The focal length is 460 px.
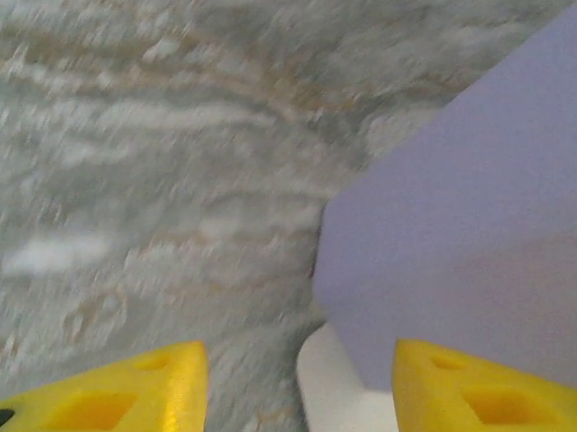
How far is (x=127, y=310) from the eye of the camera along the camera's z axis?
160mm

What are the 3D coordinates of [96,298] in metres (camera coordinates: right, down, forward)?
(-0.067, 0.029, 0.158)

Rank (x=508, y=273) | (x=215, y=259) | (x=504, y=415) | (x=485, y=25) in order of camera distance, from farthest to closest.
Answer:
(x=485, y=25)
(x=215, y=259)
(x=508, y=273)
(x=504, y=415)

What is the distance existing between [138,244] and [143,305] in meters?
0.02

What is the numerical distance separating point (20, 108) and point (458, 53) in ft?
0.72

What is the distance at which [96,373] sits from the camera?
3.01 inches

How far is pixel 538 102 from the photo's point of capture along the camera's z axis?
3.43 inches

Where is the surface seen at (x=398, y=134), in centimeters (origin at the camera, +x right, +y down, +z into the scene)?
(5.4, -4.0, 21.9)

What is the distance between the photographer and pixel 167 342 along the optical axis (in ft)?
0.53

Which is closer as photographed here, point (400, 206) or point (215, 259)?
point (400, 206)

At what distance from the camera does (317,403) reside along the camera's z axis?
0.17 metres

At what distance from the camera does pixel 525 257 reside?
3.43 inches

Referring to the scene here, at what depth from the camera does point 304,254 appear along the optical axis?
18.6 centimetres

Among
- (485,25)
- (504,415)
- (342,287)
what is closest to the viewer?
(504,415)

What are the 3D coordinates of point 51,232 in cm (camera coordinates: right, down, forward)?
(-8.4, 0.6, 16.1)

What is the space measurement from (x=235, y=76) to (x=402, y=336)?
132 millimetres

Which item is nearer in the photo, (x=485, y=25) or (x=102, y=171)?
(x=102, y=171)

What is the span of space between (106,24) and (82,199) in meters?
0.08

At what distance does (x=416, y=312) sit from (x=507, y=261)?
0.130 ft

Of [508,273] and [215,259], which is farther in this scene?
[215,259]

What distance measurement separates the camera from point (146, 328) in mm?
160

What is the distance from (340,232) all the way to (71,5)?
15.0cm

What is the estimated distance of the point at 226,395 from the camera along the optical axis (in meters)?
0.16
